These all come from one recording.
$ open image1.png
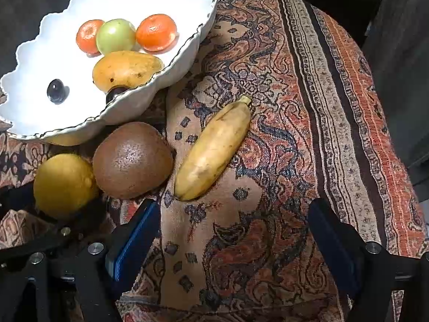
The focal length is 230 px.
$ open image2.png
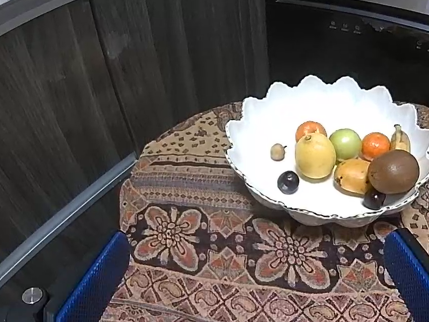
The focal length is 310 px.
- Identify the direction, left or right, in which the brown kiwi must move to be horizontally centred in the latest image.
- left
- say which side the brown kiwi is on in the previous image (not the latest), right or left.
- left
